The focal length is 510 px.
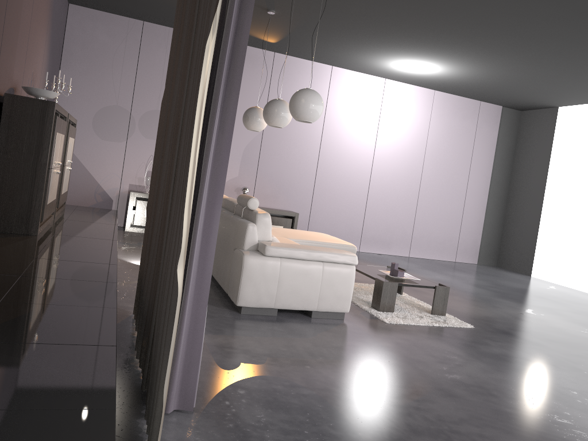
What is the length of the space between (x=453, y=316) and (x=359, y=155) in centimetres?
427

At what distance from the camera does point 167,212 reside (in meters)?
2.23

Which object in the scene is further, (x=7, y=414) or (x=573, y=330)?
(x=573, y=330)

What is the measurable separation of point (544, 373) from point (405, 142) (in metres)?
5.86

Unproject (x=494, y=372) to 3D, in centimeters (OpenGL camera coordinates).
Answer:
(130, -115, -328)

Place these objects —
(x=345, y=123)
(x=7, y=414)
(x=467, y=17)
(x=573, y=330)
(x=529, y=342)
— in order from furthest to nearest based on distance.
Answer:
(x=345, y=123)
(x=467, y=17)
(x=573, y=330)
(x=529, y=342)
(x=7, y=414)

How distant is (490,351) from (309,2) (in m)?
3.95

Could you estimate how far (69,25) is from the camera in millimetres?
7035

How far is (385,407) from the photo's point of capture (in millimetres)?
2490

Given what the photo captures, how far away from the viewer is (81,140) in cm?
719

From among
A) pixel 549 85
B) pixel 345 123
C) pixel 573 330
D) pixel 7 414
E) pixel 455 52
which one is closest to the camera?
pixel 7 414

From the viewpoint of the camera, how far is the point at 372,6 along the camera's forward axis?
542 cm

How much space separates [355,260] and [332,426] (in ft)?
6.22

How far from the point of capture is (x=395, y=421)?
2354 mm

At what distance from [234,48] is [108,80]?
19.1 ft

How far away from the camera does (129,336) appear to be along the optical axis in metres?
2.95

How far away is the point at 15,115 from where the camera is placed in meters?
3.94

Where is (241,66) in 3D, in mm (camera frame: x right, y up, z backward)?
(-211, 519, -2044)

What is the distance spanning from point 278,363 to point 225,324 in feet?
2.27

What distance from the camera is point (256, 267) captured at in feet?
12.3

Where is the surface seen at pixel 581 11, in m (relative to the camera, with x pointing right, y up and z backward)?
(2.68, 1.72, -4.75)

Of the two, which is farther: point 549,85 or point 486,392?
point 549,85

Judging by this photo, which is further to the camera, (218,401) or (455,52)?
(455,52)
